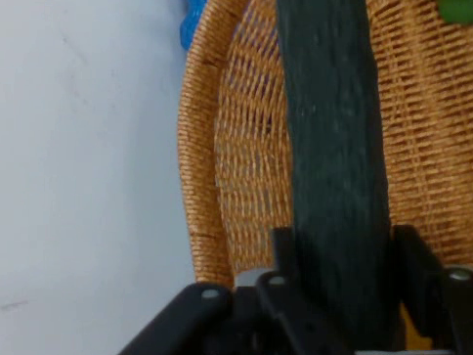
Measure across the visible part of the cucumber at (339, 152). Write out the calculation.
Physical size ≈ 2.7 cm
Endpoints: (292, 157), (382, 149)
Size in pixels = √((382 − 292)² + (157 − 149)²) = 90 px
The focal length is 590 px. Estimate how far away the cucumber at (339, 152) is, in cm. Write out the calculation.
Distance = focal length × physical size / size in pixels = 590 × 2.7 / 90 = 17.7 cm
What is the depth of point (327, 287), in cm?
16.9
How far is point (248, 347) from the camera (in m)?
0.145
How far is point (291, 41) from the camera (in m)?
0.180
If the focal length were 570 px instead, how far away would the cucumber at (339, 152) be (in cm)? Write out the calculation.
Distance = focal length × physical size / size in pixels = 570 × 2.7 / 90 = 17.1 cm
